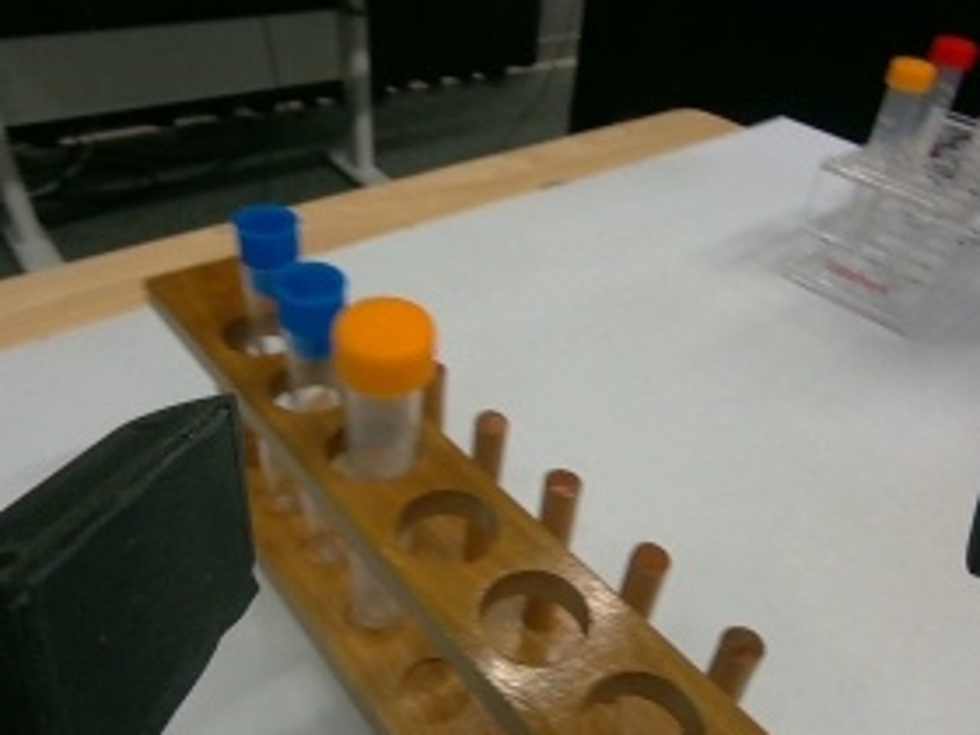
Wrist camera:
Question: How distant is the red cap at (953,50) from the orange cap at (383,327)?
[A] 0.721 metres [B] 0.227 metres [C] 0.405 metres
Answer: C

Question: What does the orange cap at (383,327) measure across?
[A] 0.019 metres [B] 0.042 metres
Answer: A

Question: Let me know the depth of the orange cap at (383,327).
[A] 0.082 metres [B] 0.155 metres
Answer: B

